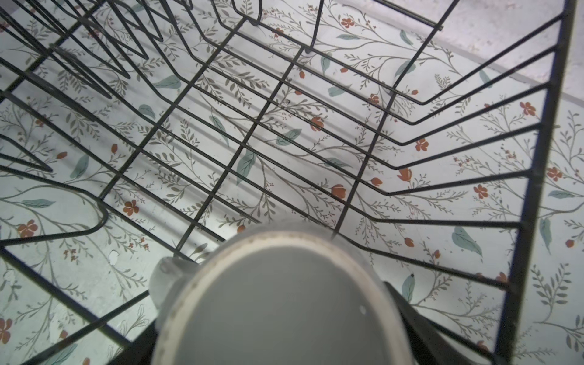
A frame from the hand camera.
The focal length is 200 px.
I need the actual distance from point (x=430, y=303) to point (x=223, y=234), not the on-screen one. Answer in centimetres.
about 19.8 centimetres
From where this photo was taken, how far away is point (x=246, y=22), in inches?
about 10.2 inches
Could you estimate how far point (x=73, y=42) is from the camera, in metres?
about 0.241 metres
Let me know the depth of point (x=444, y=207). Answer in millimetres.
about 208 millimetres
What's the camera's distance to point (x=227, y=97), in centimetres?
about 23.0 centimetres
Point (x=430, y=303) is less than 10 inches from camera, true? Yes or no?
yes
